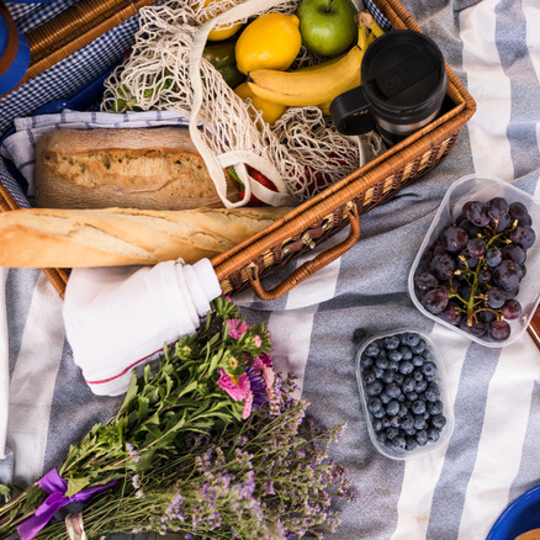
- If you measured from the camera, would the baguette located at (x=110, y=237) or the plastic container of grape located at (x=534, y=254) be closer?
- The baguette
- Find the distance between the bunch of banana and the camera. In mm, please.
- 811 mm
